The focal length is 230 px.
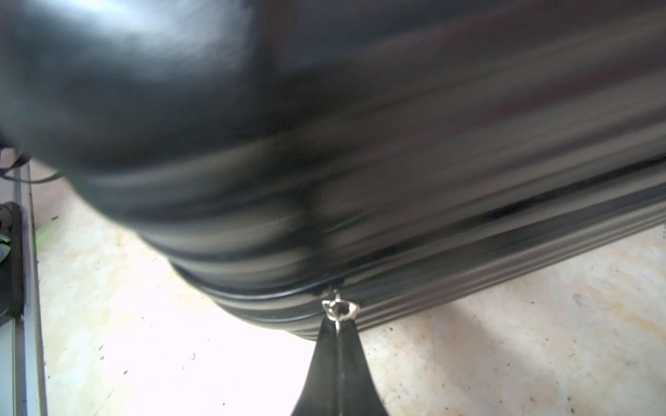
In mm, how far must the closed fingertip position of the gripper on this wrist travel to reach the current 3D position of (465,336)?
147

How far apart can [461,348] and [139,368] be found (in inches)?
10.69

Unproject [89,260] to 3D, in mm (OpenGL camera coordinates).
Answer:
(-289, -61, -276)

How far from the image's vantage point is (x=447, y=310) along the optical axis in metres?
0.198

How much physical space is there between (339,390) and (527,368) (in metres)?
0.185

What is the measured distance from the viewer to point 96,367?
0.208 metres

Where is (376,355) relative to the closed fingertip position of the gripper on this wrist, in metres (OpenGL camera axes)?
(0.034, -0.061, -0.091)

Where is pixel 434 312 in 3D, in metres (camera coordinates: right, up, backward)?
(0.087, -0.085, -0.199)

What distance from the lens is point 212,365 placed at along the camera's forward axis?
196 millimetres

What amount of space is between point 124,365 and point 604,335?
1.285 feet

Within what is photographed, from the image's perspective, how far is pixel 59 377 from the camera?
0.681 ft

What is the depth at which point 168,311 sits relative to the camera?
228 mm

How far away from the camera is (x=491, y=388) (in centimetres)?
16.6

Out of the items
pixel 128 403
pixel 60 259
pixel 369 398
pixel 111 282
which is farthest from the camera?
pixel 60 259

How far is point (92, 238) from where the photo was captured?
11.65 inches

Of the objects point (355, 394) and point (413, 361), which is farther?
point (413, 361)

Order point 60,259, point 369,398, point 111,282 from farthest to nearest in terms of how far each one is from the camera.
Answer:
point 60,259
point 111,282
point 369,398

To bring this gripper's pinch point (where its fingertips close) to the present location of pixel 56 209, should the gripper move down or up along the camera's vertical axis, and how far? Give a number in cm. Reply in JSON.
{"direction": "up", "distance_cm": 4.6}

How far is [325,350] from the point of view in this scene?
80 millimetres

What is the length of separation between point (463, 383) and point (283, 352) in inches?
5.47

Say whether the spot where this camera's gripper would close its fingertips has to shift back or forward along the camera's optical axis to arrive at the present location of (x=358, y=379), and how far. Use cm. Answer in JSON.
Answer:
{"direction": "back", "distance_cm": 2.8}

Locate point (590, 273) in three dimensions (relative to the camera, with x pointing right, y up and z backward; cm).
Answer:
(22.2, -5.4, -20.0)

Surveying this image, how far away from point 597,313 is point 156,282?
40.1 cm

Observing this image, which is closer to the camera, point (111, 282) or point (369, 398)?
point (369, 398)

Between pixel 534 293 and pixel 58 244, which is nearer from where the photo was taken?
pixel 534 293

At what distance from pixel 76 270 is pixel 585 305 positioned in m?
0.508

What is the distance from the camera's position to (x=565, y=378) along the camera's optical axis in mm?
164
